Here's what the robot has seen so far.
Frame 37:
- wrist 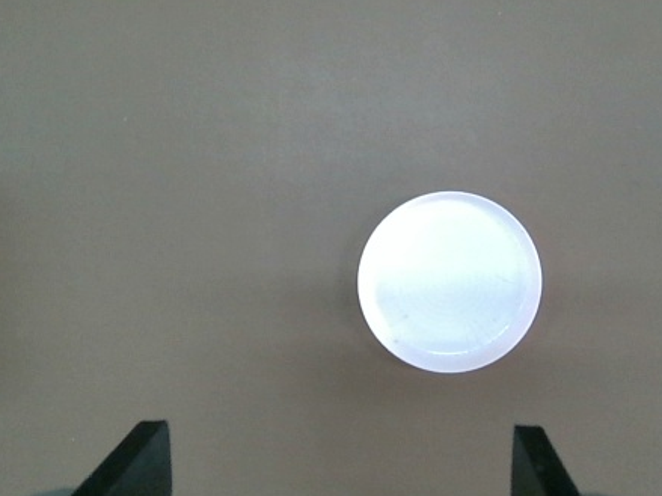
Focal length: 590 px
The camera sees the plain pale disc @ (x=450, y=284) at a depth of twenty-three inches.
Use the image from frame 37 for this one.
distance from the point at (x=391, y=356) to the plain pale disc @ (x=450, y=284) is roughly four inches
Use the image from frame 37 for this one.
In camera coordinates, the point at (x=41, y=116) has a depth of twenty-five inches.
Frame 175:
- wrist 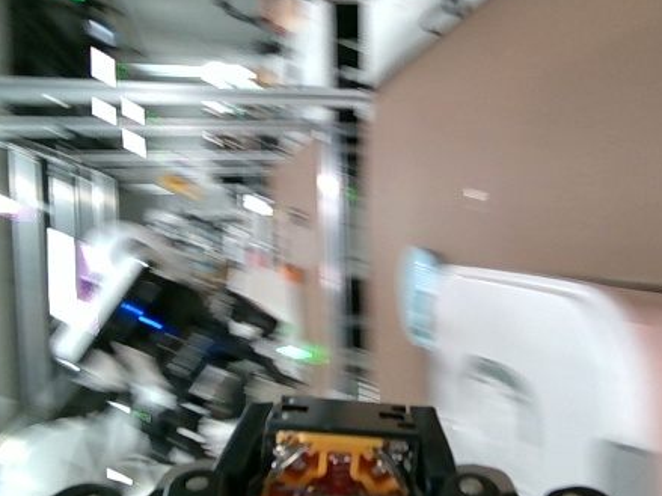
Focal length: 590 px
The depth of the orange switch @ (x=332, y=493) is six inches.
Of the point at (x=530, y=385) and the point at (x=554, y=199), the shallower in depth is the point at (x=530, y=385).
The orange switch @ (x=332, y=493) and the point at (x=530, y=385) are twelve inches apart.
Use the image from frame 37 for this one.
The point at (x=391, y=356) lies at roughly twenty-four inches from the camera.
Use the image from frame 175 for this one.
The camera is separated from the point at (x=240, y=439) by six inches.
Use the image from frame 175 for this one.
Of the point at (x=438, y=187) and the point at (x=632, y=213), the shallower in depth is the point at (x=632, y=213).
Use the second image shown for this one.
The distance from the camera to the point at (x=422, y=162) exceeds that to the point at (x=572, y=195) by eighteen inches.
